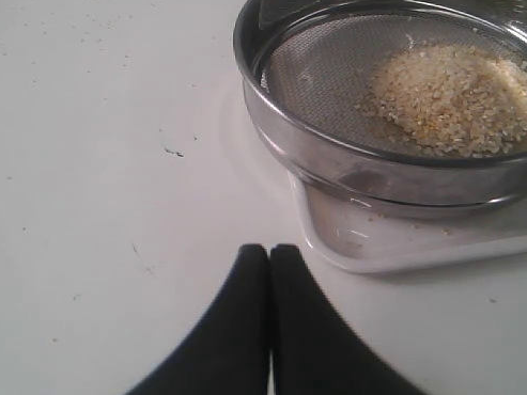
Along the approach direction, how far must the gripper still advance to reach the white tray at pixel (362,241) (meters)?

Around 0.134m to go.

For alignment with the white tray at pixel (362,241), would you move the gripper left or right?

Hmm, right.

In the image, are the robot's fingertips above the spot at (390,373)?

Yes.

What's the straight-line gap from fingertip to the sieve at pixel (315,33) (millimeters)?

The fingertips are 289mm from the sieve at pixel (315,33).

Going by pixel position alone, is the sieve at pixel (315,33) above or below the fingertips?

The sieve at pixel (315,33) appears above the fingertips in the frame.

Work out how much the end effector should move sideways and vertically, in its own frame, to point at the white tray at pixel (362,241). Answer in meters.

The sideways and vertical offset from the gripper's axis to the white tray at pixel (362,241) is 0.051m to the right and 0.070m down.

